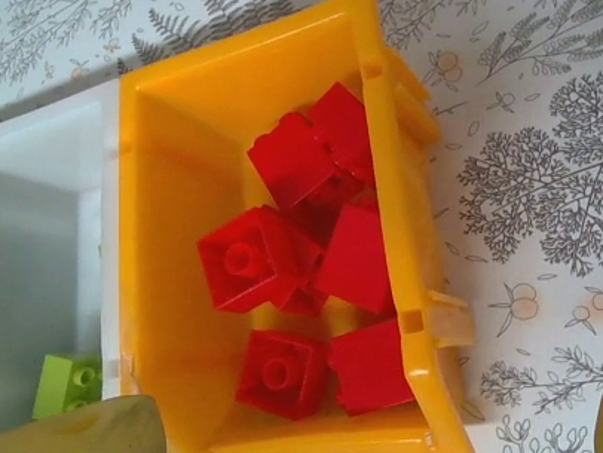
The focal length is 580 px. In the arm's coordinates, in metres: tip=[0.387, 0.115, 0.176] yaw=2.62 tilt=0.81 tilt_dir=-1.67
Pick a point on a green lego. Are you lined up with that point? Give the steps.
Green lego: pixel (69, 380)
Where the gripper would land if it went straight down: (534, 383)
Gap right in the picture ≈ -0.220 m
Gap up in the picture ≈ 0.004 m
Picture right, in the arm's axes = (cos(yaw), sin(yaw)) = (cos(2.62), sin(2.62)) = (-0.867, 0.498)
Picture up, in the arm's axes = (-sin(yaw), cos(yaw)) = (-0.498, -0.867)
Move = gap right * picture right + gap up * picture up = -0.220 * (-0.867, 0.498) + 0.004 * (-0.498, -0.867) = (0.189, -0.113) m
New position = tip + move = (0.387, 0.115) + (0.189, -0.113) = (0.576, 0.002) m
Distance to move = sqrt(0.189^2 + (-0.113)^2) = 0.220 m
Lined up (within 0.02 m)? 0.220 >= 0.02, so no
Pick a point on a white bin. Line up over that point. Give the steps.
White bin: pixel (12, 259)
Where the gripper would land if it went straight down: (534, 383)
Gap right in the picture ≈ -0.258 m
Gap up in the picture ≈ 0.066 m
Picture right, in the arm's axes = (cos(yaw), sin(yaw)) = (cos(2.62), sin(2.62)) = (-0.867, 0.498)
Picture up, in the arm's axes = (-sin(yaw), cos(yaw)) = (-0.498, -0.867)
Move = gap right * picture right + gap up * picture up = -0.258 * (-0.867, 0.498) + 0.066 * (-0.498, -0.867) = (0.191, -0.186) m
New position = tip + move = (0.387, 0.115) + (0.191, -0.186) = (0.578, -0.071) m
Distance to move = sqrt(0.191^2 + (-0.186)^2) = 0.267 m
Lined up to begin with (within 0.02 m)? 0.267 >= 0.02, so no
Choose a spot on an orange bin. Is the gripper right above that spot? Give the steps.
Orange bin: pixel (161, 288)
Where the gripper would land if it went straight down: (534, 383)
Gap right in the picture ≈ -0.134 m
Gap up in the picture ≈ 0.040 m
Picture right, in the arm's axes = (cos(yaw), sin(yaw)) = (cos(2.62), sin(2.62)) = (-0.867, 0.498)
Picture up, in the arm's axes = (-sin(yaw), cos(yaw)) = (-0.498, -0.867)
Move = gap right * picture right + gap up * picture up = -0.134 * (-0.867, 0.498) + 0.040 * (-0.498, -0.867) = (0.096, -0.101) m
New position = tip + move = (0.387, 0.115) + (0.096, -0.101) = (0.483, 0.014) m
Distance to move = sqrt(0.096^2 + (-0.101)^2) = 0.139 m
Lined up (within 0.02 m)? 0.139 >= 0.02, so no
